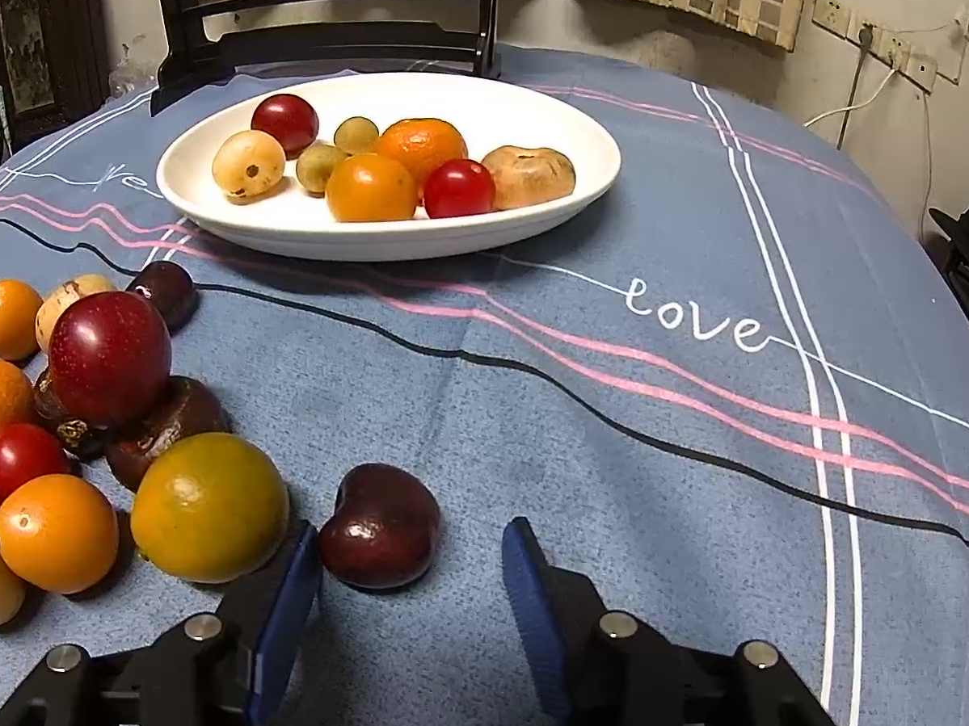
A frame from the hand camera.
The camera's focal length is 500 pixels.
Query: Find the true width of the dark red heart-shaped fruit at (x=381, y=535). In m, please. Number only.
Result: 0.026
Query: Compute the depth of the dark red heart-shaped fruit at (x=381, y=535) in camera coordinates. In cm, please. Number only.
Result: 11.2
